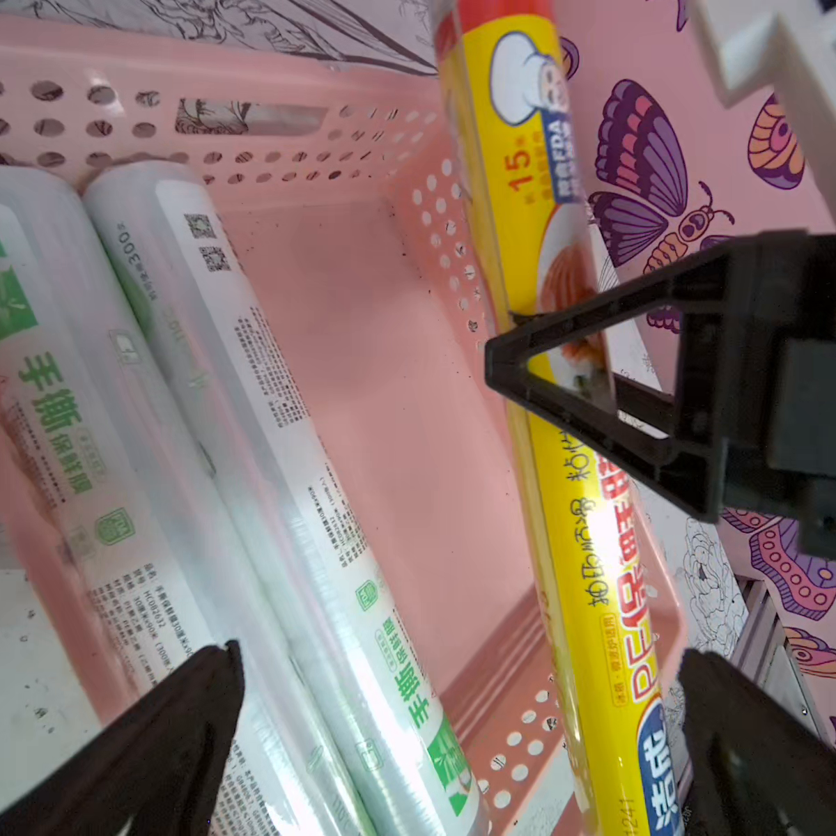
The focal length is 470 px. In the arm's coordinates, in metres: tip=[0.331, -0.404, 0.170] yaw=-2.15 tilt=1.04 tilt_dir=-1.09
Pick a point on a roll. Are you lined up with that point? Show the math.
Roll: pixel (147, 201)
Spot straight below the gripper: (274, 647)
Error right in the image ≈ -0.071 m
Error up in the image ≈ 0.149 m
Image right, in the arm's axes = (cos(yaw), sin(yaw)) = (cos(-2.15), sin(-2.15)) = (-0.547, -0.837)
Image up, in the arm's axes = (-sin(yaw), cos(yaw)) = (0.837, -0.547)
Move = error right × image right + error up × image up = -0.071 × (-0.547, -0.837) + 0.149 × (0.837, -0.547) = (0.164, -0.022) m
Goal = tip + move = (0.331, -0.404) + (0.164, -0.022) = (0.495, -0.426) m
Length of the move = √(0.164² + (-0.022)²) = 0.165 m
Lined up (within 0.02 m)? 0.165 ≥ 0.02, so no
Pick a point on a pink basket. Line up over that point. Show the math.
Pink basket: pixel (338, 201)
Spot straight below the gripper: (274, 647)
Error right in the image ≈ 0.018 m
Error up in the image ≈ 0.233 m
Image right, in the arm's axes = (cos(yaw), sin(yaw)) = (cos(-2.15), sin(-2.15)) = (-0.547, -0.837)
Image up, in the arm's axes = (-sin(yaw), cos(yaw)) = (0.837, -0.547)
Move = error right × image right + error up × image up = 0.018 × (-0.547, -0.837) + 0.233 × (0.837, -0.547) = (0.185, -0.143) m
Goal = tip + move = (0.331, -0.404) + (0.185, -0.143) = (0.516, -0.547) m
Length of the move = √(0.185² + (-0.143)²) = 0.234 m
Lined up to begin with (within 0.02 m)? 0.234 ≥ 0.02, so no
